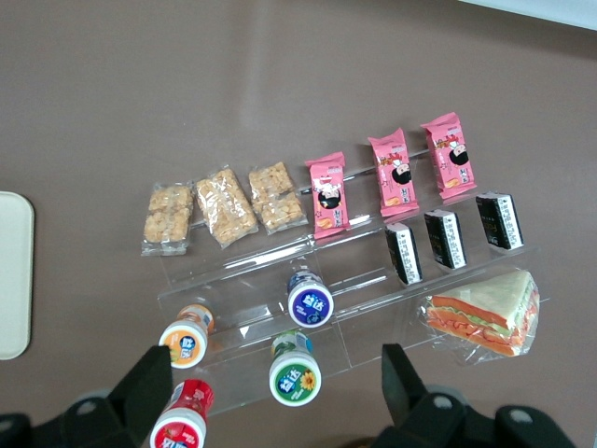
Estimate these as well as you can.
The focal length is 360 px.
The green gum located at (295, 371) vs the surface at (5, 285): is the first one nearer the camera?
Yes.
Give me the range from the camera to the surface at (560, 240). Give it in inches.
25.0
Depth reading at the surface at (415, 43)? Give it in inches.
23.1
Tell which is farther away: the surface at (308, 395) or the surface at (176, 59).
surface at (176, 59)
I'd like the distance from the camera to the surface at (154, 404). Give it in inches.
4.8
The surface at (166, 293) is how far from the camera? Give it in inches.
23.0
